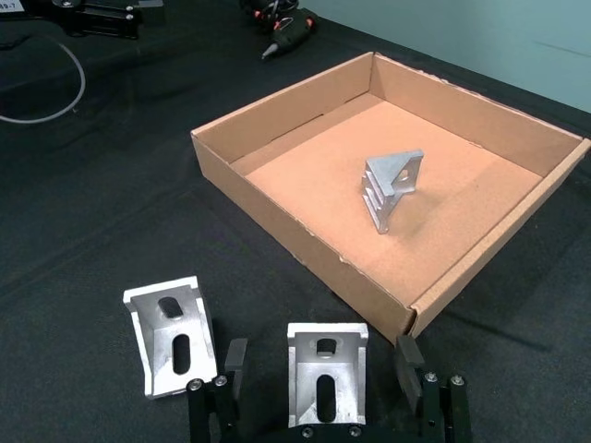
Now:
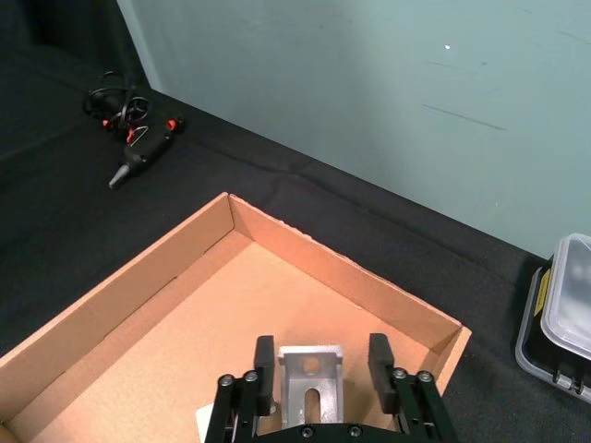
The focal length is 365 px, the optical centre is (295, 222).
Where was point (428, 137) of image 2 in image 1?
[533, 77]
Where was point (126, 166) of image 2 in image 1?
[276, 44]
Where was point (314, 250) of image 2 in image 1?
[448, 93]
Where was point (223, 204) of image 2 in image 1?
[367, 62]
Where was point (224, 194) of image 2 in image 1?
[370, 53]
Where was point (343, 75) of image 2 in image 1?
[454, 14]
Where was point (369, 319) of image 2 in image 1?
[487, 156]
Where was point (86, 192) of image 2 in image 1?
[241, 62]
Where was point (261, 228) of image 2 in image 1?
[397, 83]
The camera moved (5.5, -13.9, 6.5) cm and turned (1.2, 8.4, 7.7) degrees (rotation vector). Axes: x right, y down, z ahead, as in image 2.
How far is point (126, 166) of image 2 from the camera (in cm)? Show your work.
In image 1: (276, 44)
Lens distortion: small
Corrected for the turn = (276, 44) rotated by (-1.2, -8.4, -7.7) degrees = (198, 57)
Disparity in y = 57 − 166 = -109 px
Pixels from centre = 57 − 222 = -165 px
Depth = (focal length × move down − pixels from centre × move ahead) / disparity = (365 × (-13.9) − (-165) × 6.5) / (-109) = (-5073.5 − (-1072.5)) / (-109) = -4001 / (-109) = 36.7 cm
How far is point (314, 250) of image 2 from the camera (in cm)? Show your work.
In image 1: (448, 93)
Lens distortion: small
Corrected for the turn = (448, 93) rotated by (-1.2, -8.4, -7.7) degrees = (371, 92)
Disparity in y = 92 − 250 = -158 px
Pixels from centre = 92 − 222 = -130 px
Depth = (focal length × move down − pixels from centre × move ahead) / disparity = (365 × (-13.9) − (-130) × 6.5) / (-158) = (-5073.5 − (-845)) / (-158) = -4228.5 / (-158) = 26.8 cm
